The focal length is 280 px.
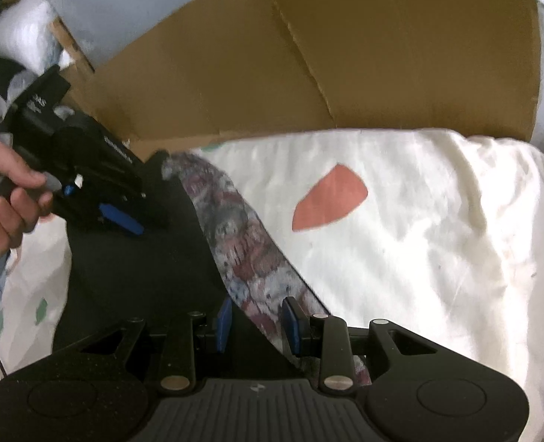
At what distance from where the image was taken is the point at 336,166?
0.25 meters

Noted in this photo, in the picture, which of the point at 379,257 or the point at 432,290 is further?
the point at 379,257

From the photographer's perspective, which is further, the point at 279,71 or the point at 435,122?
the point at 279,71

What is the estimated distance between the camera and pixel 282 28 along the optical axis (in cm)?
23.5

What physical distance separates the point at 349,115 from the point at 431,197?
149mm

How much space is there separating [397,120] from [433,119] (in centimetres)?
4.1

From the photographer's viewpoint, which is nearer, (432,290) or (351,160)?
(432,290)

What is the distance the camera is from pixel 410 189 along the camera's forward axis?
0.20 metres

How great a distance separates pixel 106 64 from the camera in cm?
42.2

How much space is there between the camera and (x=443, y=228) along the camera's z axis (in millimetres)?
165

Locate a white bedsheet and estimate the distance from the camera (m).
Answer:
(412, 244), 0.171 m

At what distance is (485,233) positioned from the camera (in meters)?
0.14

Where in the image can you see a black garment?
(131, 275)

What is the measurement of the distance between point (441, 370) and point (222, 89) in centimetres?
39.3

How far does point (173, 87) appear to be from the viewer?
15.79 inches

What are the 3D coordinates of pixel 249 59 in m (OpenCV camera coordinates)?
(-0.025, -0.193, 0.292)

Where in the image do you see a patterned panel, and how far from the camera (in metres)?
(240, 240), 0.216 metres

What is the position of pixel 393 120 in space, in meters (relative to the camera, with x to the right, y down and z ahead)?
(0.128, -0.107, 0.259)

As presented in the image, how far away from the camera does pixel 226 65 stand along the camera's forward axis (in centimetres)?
31.7

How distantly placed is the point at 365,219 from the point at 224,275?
0.11 m
